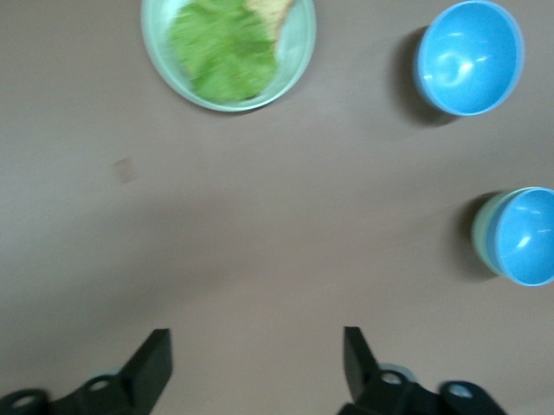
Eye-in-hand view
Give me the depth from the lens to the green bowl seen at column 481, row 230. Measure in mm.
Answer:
It's roughly 470 millimeters from the lens.
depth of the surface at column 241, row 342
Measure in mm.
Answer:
I'd estimate 500 millimeters.
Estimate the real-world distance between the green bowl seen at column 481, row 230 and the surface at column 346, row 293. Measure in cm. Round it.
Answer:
approx 21 centimeters
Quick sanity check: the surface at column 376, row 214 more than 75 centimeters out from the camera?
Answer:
no
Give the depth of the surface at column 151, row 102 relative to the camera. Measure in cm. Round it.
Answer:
The surface at column 151, row 102 sits about 43 centimeters away.
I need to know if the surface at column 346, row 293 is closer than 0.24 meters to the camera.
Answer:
no
